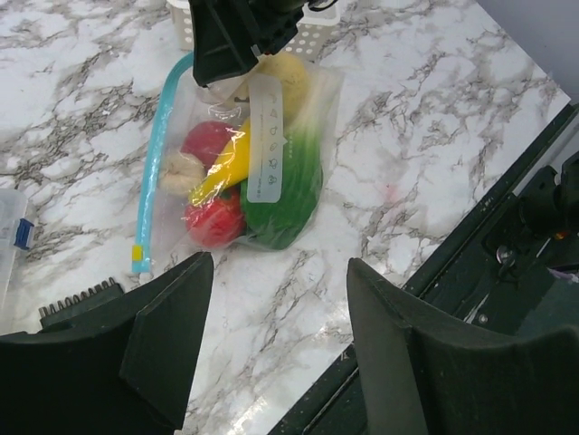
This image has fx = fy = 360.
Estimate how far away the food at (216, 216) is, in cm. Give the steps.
Real size ≈ 5.0 cm
Endpoints: (209, 200), (228, 244)
Apparent size = √((228 − 209)² + (244 − 200)²) = 48 px
Distance = focal length × real size ÷ apparent size = 360 × 5.0 ÷ 48 = 37.5 cm
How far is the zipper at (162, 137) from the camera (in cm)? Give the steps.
Real size ≈ 21.1 cm
Endpoints: (135, 272), (179, 59)
Apparent size = √((179 − 135)² + (272 − 59)²) = 217 px
Distance = focal length × real size ÷ apparent size = 360 × 21.1 ÷ 217 = 35.0 cm
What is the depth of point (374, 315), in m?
0.096
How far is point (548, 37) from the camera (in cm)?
61.7
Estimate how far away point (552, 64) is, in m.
0.633
